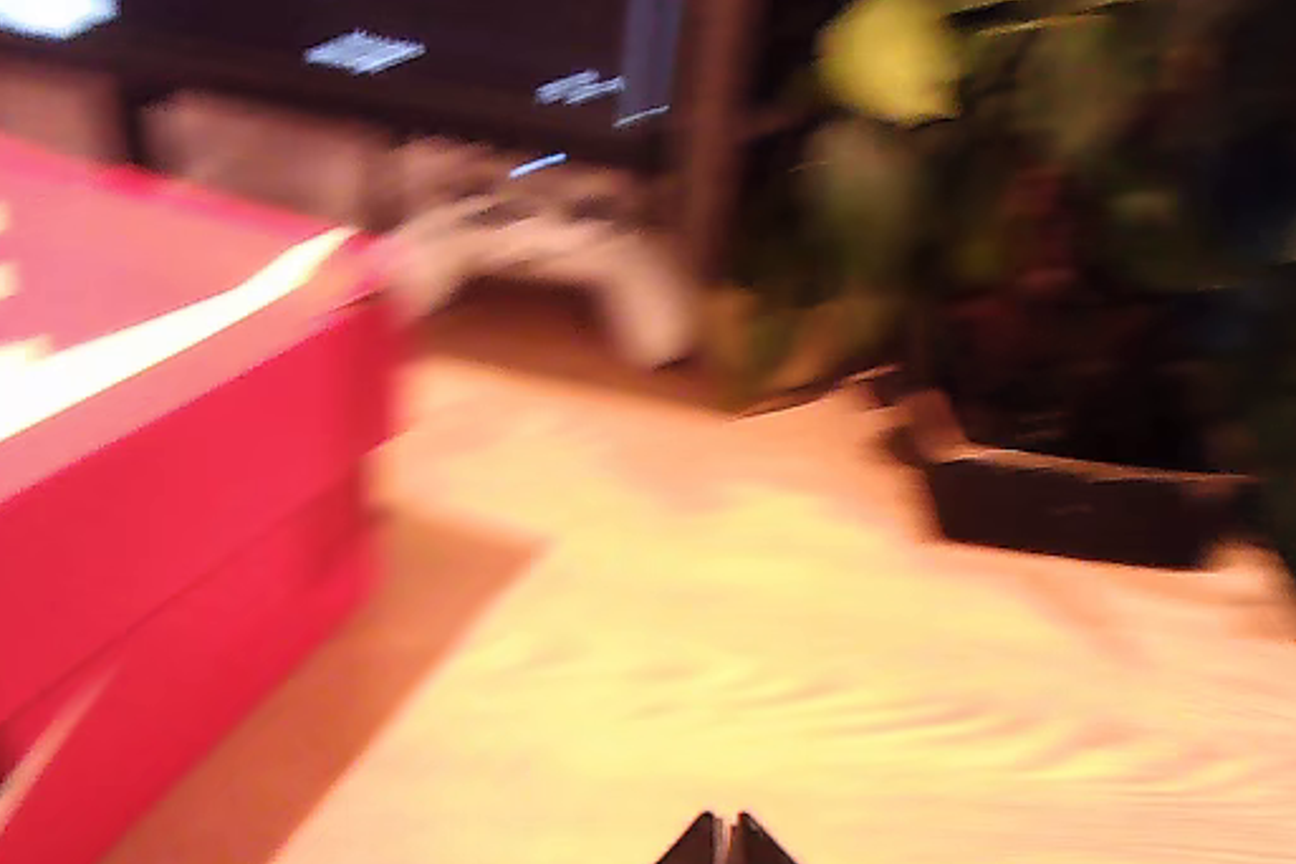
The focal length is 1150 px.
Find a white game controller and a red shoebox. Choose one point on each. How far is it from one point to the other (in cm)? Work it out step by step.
White game controller: pixel (549, 231), depth: about 54.9 cm
Red shoebox: pixel (112, 574), depth: about 24.2 cm
Difference in the image plane: about 17.8 cm
Depth difference = 54.9 - 24.2 = 30.7 cm
Total distance = sqrt(difference in the image plane^2 + depth difference^2) = sqrt(17.8^2 + 30.7^2) = 35.5 cm
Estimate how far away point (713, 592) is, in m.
0.40
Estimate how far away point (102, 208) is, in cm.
32.1
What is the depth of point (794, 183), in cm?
47.3
